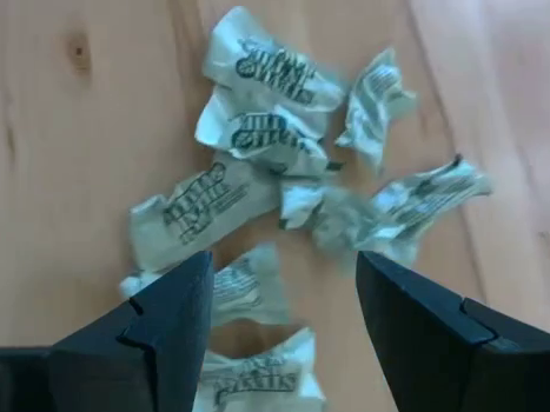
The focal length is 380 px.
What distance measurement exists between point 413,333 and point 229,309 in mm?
71

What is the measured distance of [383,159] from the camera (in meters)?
0.16

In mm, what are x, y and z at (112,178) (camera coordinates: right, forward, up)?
(-60, 138, 10)

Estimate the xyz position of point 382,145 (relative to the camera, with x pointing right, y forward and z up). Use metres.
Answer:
(0.041, 0.151, 0.024)

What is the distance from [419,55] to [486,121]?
43 millimetres

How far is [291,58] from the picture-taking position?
0.492ft

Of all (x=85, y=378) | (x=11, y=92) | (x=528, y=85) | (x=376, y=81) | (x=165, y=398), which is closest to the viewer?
(x=85, y=378)

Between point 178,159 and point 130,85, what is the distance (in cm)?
3.4

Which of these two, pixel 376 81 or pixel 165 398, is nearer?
pixel 165 398

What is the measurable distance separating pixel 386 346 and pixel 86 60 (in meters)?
0.14

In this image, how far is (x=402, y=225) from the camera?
158 millimetres

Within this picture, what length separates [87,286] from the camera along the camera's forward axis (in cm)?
13.3

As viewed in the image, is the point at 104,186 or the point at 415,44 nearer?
the point at 104,186

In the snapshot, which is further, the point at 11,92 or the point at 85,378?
the point at 11,92

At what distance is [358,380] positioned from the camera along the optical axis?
15.2 centimetres

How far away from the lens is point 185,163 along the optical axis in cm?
14.5

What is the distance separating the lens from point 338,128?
158 millimetres

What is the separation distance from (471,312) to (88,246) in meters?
0.12

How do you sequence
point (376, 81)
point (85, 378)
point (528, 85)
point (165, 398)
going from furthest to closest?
point (528, 85)
point (376, 81)
point (165, 398)
point (85, 378)

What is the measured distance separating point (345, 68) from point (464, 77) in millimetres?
58

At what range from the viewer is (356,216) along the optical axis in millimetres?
150

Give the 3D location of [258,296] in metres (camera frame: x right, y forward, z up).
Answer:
(-0.006, 0.137, -0.032)

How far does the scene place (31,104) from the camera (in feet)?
0.44
